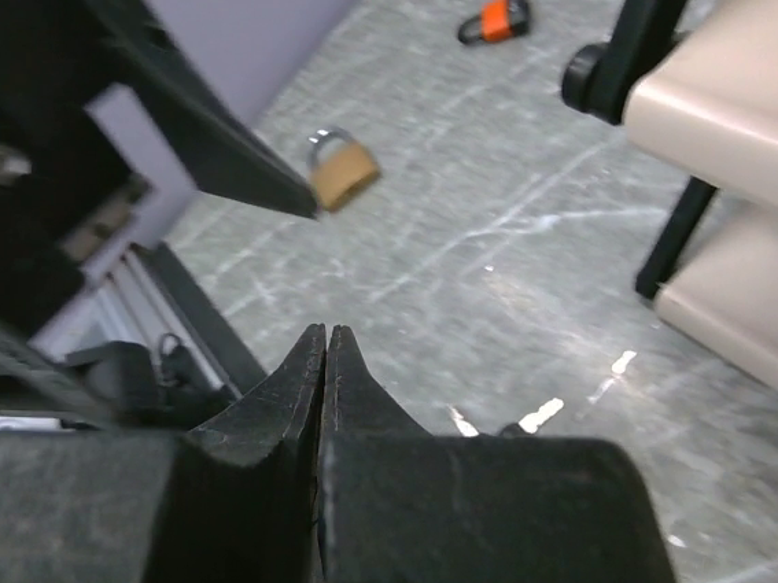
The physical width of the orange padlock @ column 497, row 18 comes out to 40 millimetres.
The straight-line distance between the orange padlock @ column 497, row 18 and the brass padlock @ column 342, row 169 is 209 millimetres.
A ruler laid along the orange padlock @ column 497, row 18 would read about 75 millimetres.
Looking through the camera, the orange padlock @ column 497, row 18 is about 520 millimetres away.
